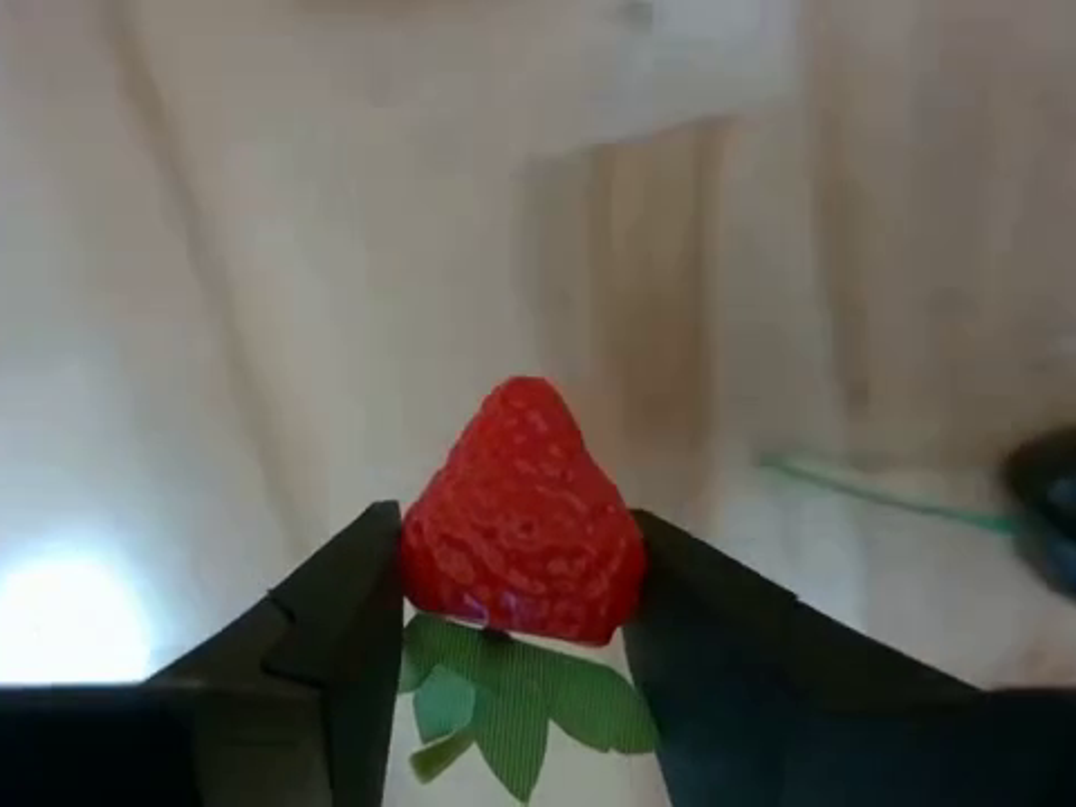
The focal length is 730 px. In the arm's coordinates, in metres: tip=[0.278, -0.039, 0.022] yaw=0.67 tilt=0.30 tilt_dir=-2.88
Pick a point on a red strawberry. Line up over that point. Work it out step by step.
Red strawberry: at (521, 539)
Where the gripper would land: (510, 536)
Offset right in the image: about 0.005 m
Offset up in the image: about 0.009 m
Image right, in the arm's axes = (cos(yaw), sin(yaw)) = (cos(0.67), sin(0.67)) = (0.784, 0.621)
Image up, in the arm's axes = (-sin(yaw), cos(yaw)) = (-0.621, 0.784)
Move = offset right * image right + offset up * image up = 0.005 * (0.784, 0.621) + 0.009 * (-0.621, 0.784) = (-0.002, 0.010) m
Target = tip + move = (0.278, -0.039) + (-0.002, 0.010) = (0.276, -0.029) m
Length of the move = sqrt((-0.002)^2 + 0.010^2) = 0.010 m
Lined up already (within 0.02 m)? 0.010 < 0.02, so yes
